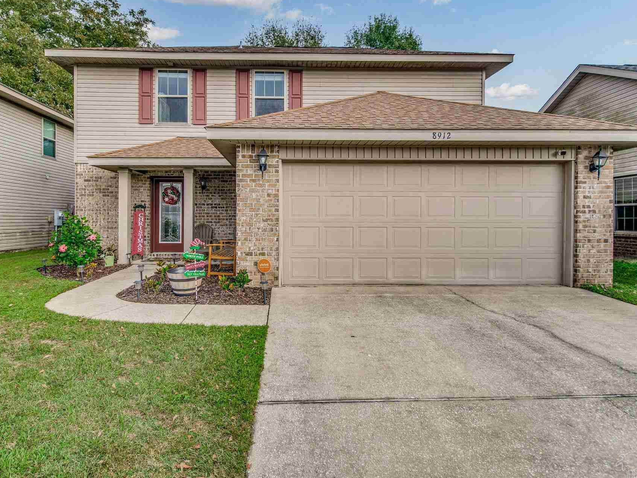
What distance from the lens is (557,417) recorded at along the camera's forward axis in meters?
2.44

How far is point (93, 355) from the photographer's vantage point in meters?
3.09

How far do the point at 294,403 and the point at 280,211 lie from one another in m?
3.85

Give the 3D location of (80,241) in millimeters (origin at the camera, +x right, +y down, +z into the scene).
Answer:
(-5560, 60, 7104)

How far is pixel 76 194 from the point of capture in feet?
28.9

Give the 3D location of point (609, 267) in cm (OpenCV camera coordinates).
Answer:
(544, 53, 642)

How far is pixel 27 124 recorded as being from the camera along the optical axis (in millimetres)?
10519

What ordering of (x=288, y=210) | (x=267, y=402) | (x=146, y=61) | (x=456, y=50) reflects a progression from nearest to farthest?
1. (x=267, y=402)
2. (x=288, y=210)
3. (x=146, y=61)
4. (x=456, y=50)

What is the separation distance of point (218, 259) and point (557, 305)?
6.15 metres

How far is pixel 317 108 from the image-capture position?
21.3 feet

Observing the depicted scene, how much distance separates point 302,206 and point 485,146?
142 inches

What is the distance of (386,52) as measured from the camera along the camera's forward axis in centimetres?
949

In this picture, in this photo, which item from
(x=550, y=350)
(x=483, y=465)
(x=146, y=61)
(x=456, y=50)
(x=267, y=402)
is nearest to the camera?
(x=483, y=465)

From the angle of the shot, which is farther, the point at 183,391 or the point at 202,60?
the point at 202,60

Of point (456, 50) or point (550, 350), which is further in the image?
point (456, 50)

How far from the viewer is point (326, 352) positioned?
3413mm

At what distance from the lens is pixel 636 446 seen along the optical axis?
218 centimetres

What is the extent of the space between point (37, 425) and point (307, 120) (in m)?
5.32

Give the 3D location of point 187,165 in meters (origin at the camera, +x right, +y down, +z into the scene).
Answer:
(-3.37, -1.88, 7.96)

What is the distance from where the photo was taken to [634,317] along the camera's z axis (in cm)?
469

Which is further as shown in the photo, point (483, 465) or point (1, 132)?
point (1, 132)

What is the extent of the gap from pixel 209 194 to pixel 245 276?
4359 millimetres

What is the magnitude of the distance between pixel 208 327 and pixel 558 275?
660cm
